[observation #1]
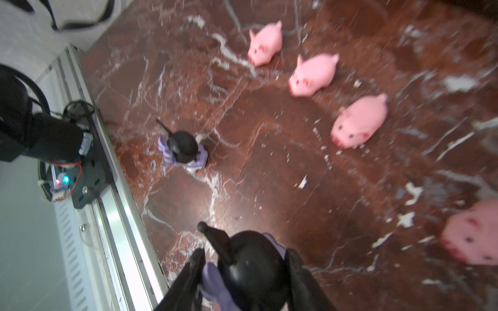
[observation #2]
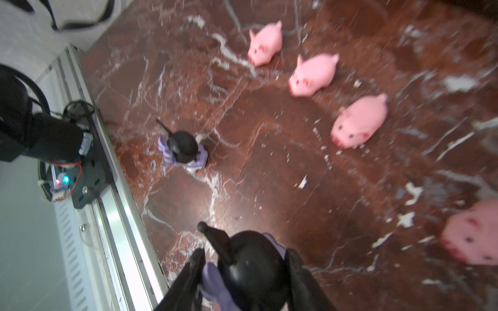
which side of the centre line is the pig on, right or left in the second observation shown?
right

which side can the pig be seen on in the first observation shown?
right

